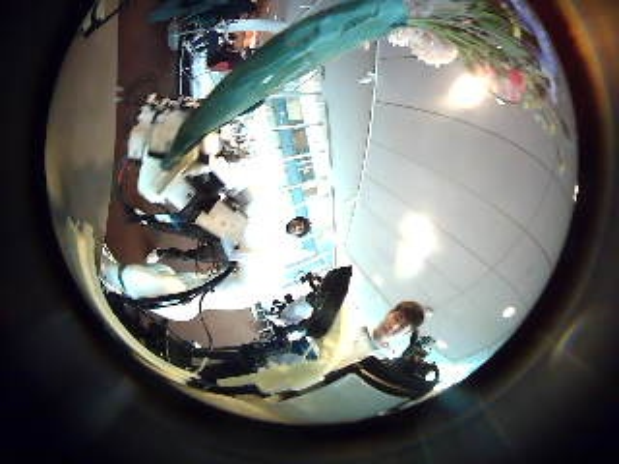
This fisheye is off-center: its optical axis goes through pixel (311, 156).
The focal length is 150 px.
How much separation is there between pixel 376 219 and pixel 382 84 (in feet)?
6.68

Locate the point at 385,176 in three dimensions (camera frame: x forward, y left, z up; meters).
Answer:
(1.882, -1.020, -0.274)

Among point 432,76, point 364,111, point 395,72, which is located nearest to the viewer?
point 432,76

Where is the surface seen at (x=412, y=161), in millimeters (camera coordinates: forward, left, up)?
(1466, -1153, -50)

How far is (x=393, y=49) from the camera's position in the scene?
1.31 meters

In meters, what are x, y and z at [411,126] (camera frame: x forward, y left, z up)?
(1.410, -1.096, 0.338)

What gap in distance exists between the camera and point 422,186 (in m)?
1.39

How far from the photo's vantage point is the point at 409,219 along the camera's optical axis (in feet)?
5.21

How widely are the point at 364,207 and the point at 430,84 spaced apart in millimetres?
2096

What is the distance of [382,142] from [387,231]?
1376 mm

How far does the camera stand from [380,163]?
194.4 centimetres

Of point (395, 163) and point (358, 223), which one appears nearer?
point (395, 163)

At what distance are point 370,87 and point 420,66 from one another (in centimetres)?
77.0

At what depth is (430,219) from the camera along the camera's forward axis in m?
1.30

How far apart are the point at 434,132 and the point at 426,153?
242 millimetres

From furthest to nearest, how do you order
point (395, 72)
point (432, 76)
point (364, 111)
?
point (364, 111) > point (395, 72) > point (432, 76)

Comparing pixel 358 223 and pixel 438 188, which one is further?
pixel 358 223

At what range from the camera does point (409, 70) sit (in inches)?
48.83

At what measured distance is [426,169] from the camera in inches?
51.94

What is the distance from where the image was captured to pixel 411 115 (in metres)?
1.37

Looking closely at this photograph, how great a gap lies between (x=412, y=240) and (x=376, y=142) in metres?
1.46

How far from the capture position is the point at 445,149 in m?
1.09

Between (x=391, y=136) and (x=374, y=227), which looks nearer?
(x=391, y=136)
